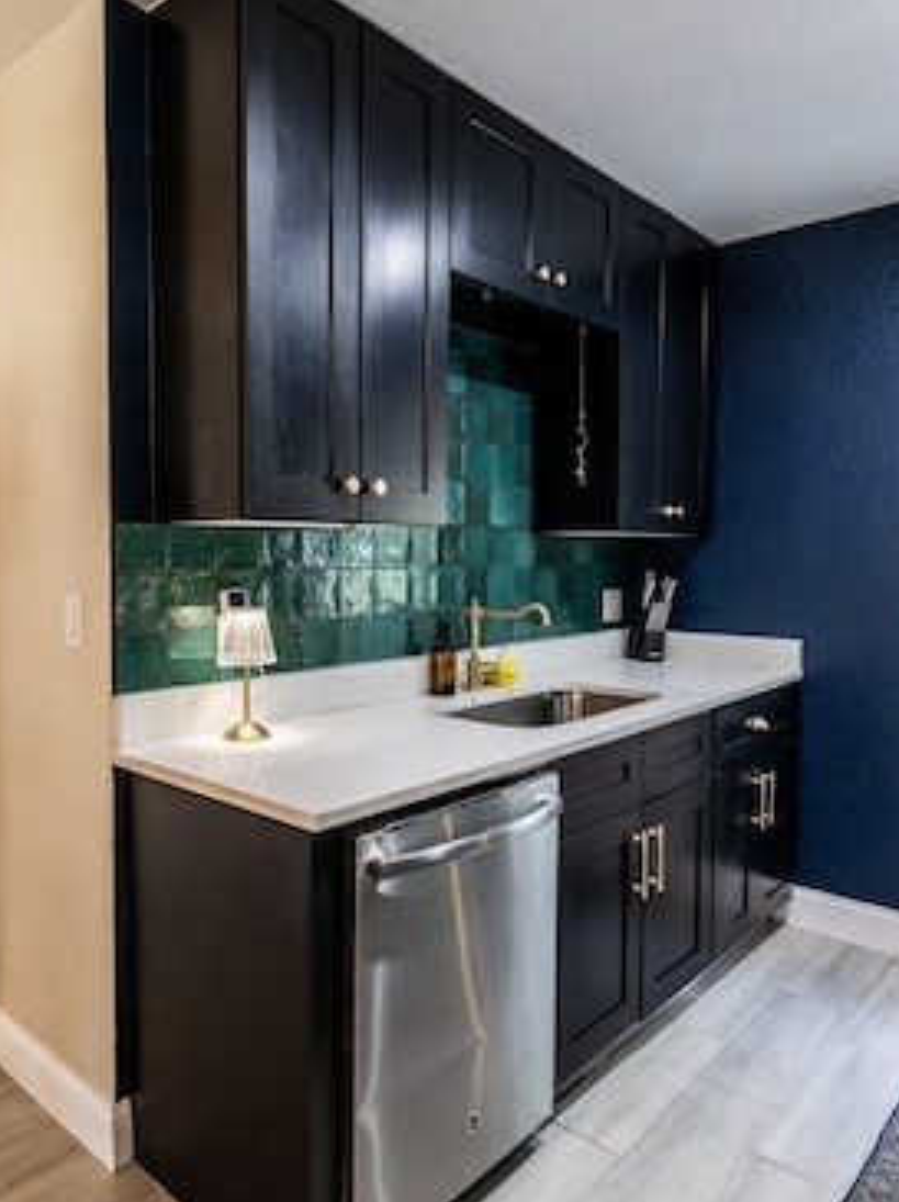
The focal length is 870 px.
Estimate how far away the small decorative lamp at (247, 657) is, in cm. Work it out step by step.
Edges: (245, 590), (245, 743)
Real size ≈ 34.4 cm
Size in pixels = 743 - 590 = 153 px
Distance = focal length * real size / size in pixels = 870 * 34.4 / 153 = 195.6 cm
